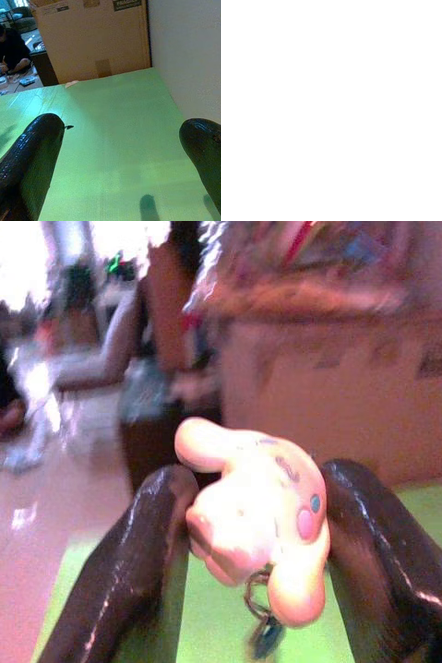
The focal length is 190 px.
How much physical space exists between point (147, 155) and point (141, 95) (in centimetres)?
19.4

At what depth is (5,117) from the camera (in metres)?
0.553

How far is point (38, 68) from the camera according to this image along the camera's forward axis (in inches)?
39.54

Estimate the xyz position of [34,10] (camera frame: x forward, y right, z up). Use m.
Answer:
(0.545, -0.224, 0.295)

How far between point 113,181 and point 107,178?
12 mm

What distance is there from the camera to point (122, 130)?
1.233 ft

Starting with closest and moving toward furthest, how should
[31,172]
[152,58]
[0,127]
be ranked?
[31,172] < [0,127] < [152,58]

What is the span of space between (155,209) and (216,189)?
185 mm

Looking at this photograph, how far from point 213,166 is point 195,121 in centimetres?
2.2

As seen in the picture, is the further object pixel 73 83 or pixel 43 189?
pixel 73 83

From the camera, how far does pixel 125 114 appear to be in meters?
0.416

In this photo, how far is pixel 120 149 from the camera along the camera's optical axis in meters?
0.336

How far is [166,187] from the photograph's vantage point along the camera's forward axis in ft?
0.845

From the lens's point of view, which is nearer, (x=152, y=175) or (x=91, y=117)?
(x=152, y=175)

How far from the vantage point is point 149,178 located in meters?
0.276

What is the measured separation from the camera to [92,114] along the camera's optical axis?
0.452m

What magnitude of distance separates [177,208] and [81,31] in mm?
526

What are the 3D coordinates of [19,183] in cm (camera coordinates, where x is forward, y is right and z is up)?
(6.0, -2.9, -2.3)

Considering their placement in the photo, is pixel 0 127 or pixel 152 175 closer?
pixel 152 175

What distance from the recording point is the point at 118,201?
0.849 feet

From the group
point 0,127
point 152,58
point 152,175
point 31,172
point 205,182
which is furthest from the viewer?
point 152,58

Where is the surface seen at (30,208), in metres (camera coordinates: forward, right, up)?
(0.067, -0.029, -0.035)

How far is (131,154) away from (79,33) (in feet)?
1.399
